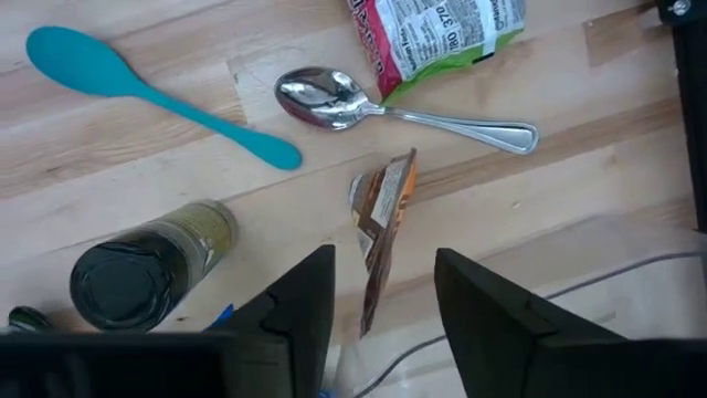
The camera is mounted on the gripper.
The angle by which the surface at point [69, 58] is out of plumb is 70 deg.
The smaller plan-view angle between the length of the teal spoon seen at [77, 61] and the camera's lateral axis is 22 deg.
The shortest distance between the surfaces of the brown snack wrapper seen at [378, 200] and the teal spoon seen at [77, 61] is 3.8 cm.
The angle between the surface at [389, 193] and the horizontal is 78 deg.
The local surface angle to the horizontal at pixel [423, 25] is 2 deg.
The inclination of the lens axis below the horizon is 80 deg.
